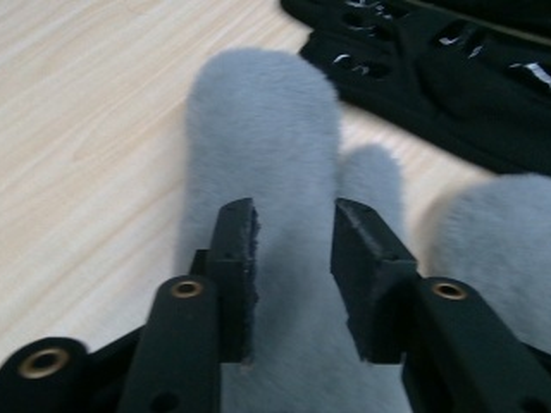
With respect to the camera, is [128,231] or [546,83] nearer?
[128,231]

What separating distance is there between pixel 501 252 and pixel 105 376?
0.467 ft

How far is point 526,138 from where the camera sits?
188mm

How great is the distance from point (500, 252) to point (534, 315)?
0.03m

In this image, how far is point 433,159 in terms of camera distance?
0.640 ft

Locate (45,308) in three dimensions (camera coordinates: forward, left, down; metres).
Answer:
(0.157, 0.100, 0.044)

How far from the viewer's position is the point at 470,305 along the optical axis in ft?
0.22

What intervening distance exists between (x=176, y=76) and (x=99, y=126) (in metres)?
0.05

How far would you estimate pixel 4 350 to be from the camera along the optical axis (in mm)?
150

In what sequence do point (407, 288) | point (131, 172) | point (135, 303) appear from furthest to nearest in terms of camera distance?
1. point (131, 172)
2. point (135, 303)
3. point (407, 288)

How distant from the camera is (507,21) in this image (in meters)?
0.23

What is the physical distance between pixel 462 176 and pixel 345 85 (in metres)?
0.08

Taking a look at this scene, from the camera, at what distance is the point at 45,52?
224 mm

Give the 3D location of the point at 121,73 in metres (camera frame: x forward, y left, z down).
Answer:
(0.218, 0.092, -0.079)

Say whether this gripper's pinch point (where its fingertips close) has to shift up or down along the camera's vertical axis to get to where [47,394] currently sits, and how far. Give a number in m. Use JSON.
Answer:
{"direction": "down", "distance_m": 0.019}

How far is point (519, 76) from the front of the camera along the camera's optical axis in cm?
20.4

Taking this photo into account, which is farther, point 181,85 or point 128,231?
point 181,85

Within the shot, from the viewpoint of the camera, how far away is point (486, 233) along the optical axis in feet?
0.49

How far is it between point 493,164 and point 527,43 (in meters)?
0.09

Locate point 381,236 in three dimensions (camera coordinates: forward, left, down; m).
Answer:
(0.085, -0.024, 0.007)

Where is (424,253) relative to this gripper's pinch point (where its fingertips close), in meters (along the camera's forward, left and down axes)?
(0.058, -0.062, 0.014)

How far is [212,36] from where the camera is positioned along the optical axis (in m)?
0.23

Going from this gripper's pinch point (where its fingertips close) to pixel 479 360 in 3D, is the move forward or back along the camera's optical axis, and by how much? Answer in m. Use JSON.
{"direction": "back", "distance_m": 0.060}

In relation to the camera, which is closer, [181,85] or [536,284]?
[536,284]

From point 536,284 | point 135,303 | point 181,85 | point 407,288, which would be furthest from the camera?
point 181,85

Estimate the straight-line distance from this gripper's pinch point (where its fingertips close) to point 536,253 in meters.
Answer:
0.10

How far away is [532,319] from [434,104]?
0.11 metres
